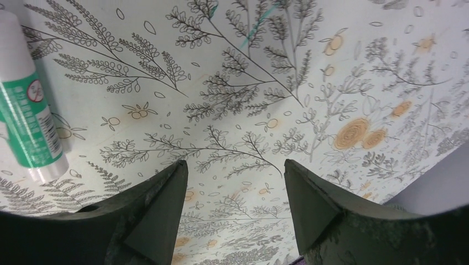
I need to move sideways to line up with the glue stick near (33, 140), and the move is 0.09 metres left.
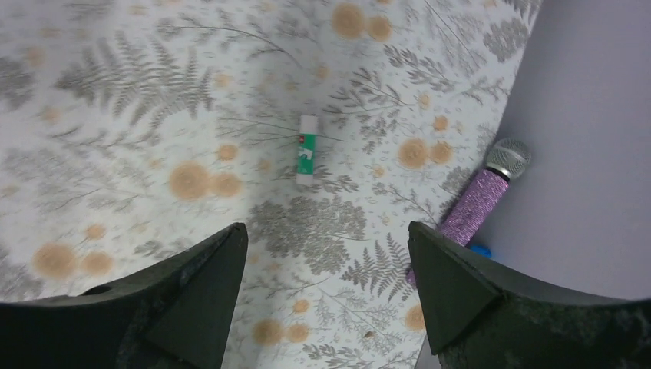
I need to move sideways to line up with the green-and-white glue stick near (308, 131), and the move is 0.02 metres left.
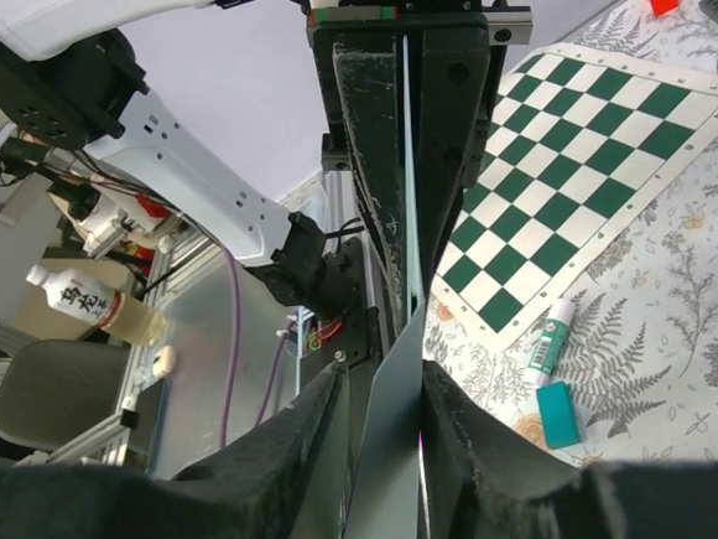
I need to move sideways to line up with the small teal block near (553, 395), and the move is 0.14 metres right.
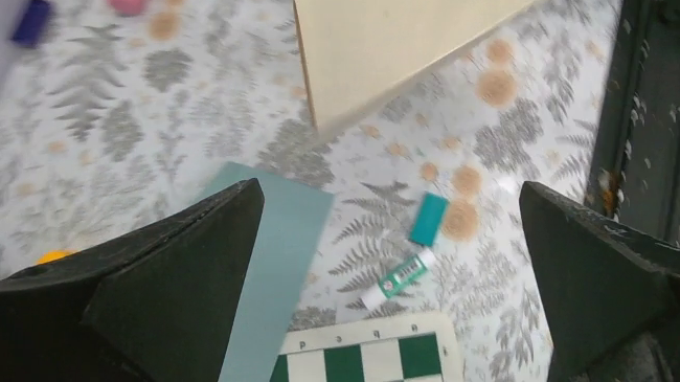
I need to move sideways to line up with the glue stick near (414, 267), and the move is 0.02 metres right.
